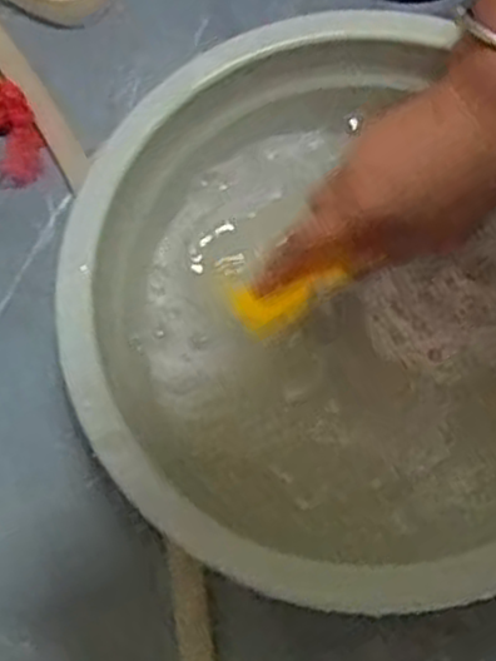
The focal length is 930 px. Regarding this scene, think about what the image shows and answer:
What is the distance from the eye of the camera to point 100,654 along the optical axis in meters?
0.483

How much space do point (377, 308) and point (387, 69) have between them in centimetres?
12.8

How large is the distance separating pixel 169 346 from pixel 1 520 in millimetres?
127

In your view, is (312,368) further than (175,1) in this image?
No

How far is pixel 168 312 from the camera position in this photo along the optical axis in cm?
49.0

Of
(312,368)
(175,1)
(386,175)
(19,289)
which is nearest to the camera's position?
(386,175)

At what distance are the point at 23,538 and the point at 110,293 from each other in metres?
0.145

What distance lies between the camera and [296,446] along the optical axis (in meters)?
0.466

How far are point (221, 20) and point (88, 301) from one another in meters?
0.255

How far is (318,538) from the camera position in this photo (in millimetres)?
442

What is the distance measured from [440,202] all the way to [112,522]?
0.788 ft

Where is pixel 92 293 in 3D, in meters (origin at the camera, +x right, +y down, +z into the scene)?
(-0.072, -0.017, 0.432)

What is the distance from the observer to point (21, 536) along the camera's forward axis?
1.637 ft

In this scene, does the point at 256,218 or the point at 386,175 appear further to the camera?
the point at 256,218

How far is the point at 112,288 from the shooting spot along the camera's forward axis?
446 millimetres

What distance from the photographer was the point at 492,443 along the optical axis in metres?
0.440

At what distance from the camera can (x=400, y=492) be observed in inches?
17.50

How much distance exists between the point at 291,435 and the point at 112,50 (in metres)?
0.281

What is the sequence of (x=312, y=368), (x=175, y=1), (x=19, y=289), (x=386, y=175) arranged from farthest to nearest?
(x=175, y=1) > (x=19, y=289) > (x=312, y=368) > (x=386, y=175)

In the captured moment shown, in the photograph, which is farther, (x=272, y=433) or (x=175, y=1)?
(x=175, y=1)

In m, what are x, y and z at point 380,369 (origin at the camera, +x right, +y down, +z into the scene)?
(0.067, 0.019, 0.471)

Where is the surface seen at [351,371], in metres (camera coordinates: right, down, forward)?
(0.052, 0.020, 0.474)

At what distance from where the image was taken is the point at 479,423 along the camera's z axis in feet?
1.467
